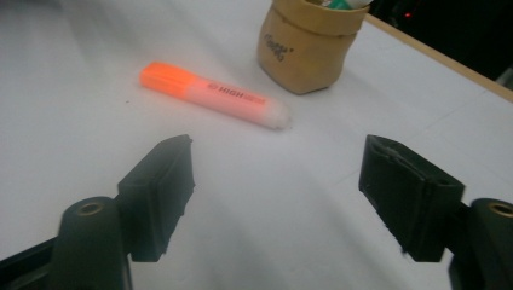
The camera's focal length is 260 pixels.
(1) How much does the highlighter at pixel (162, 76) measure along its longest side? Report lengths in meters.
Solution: 0.121
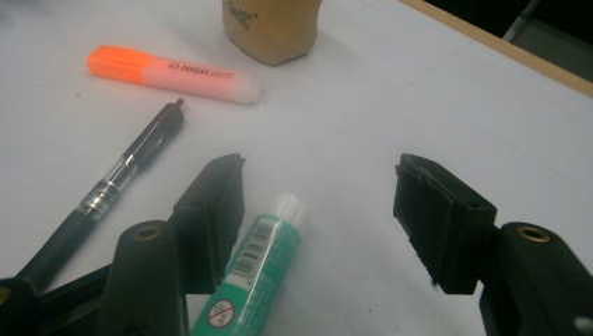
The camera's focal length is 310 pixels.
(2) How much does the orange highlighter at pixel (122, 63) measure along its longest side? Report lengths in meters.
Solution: 0.121
